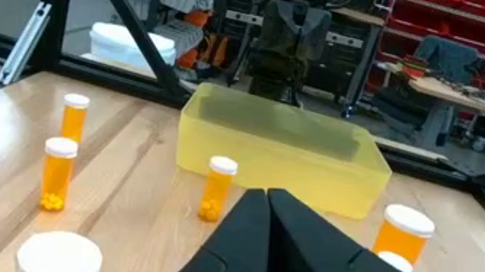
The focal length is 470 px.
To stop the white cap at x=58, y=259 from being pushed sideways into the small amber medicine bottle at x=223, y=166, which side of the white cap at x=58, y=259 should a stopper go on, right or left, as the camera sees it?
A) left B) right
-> B)
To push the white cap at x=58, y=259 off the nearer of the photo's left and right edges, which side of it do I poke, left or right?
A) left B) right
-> B)
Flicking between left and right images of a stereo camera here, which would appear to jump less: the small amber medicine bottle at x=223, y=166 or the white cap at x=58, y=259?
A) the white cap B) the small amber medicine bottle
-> B)
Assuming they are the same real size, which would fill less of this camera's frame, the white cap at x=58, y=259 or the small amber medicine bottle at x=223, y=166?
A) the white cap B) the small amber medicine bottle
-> B)
